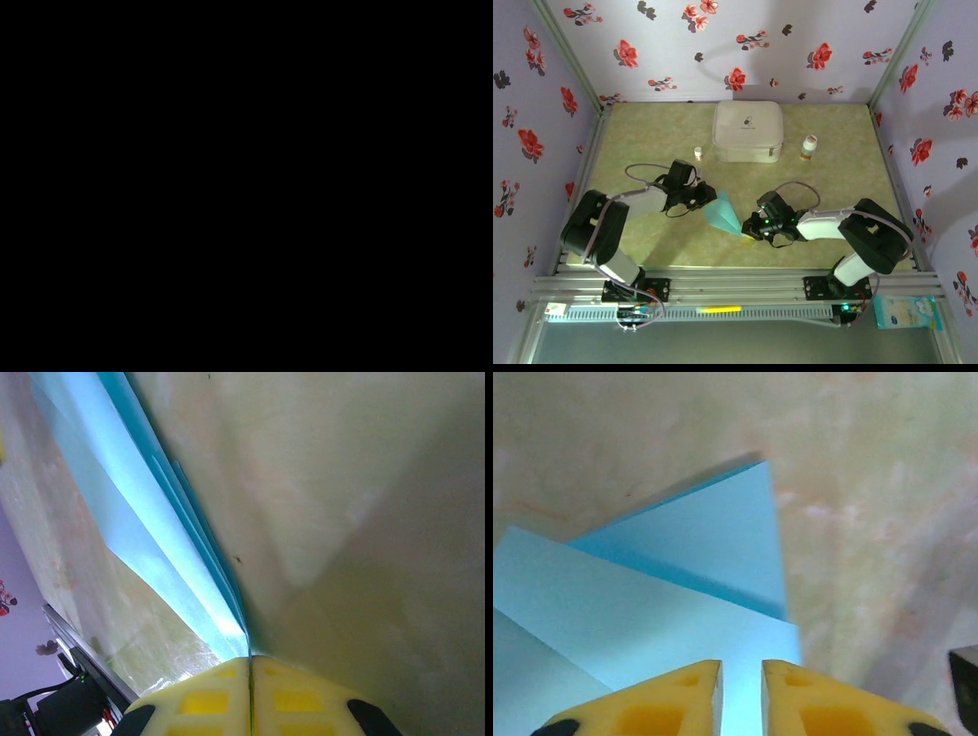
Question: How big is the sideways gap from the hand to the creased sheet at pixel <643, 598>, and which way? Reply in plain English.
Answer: Best guess: 2.6 centimeters to the left.

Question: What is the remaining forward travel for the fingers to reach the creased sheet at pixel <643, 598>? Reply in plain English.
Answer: The creased sheet at pixel <643, 598> is 1.6 centimeters ahead.

